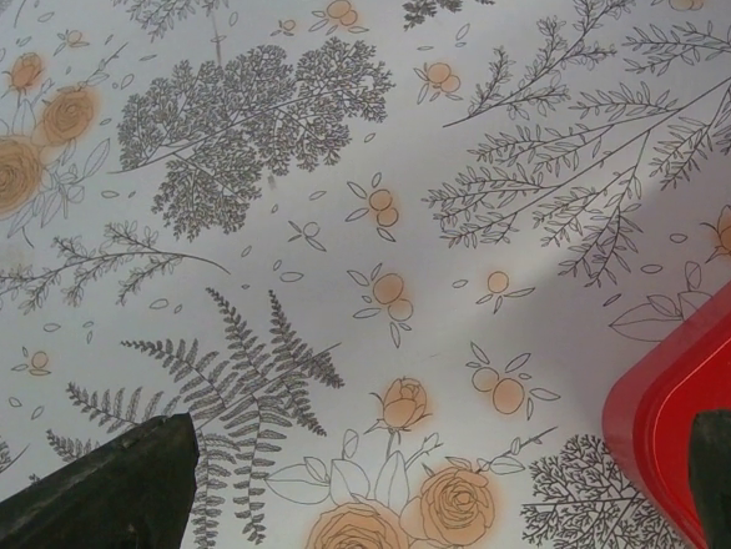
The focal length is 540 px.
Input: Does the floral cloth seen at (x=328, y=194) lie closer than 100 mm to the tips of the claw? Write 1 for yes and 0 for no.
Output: 0
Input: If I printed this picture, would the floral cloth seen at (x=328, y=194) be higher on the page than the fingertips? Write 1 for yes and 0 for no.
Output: 1
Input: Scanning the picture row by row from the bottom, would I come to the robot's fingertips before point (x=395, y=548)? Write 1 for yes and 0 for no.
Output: 0
